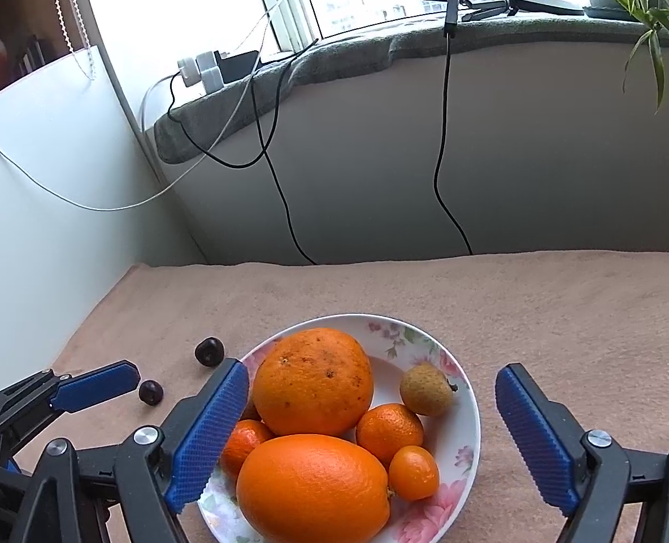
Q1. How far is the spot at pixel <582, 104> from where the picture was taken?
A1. approximately 270 millimeters

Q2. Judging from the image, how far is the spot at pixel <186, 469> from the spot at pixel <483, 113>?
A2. approximately 389 millimeters

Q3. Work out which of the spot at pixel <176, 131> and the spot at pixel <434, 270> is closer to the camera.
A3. the spot at pixel <434, 270>

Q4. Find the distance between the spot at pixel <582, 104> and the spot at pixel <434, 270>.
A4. approximately 252 millimeters

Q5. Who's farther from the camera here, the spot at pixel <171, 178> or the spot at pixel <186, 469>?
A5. the spot at pixel <171, 178>

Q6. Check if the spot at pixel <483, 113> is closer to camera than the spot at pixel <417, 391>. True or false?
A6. false

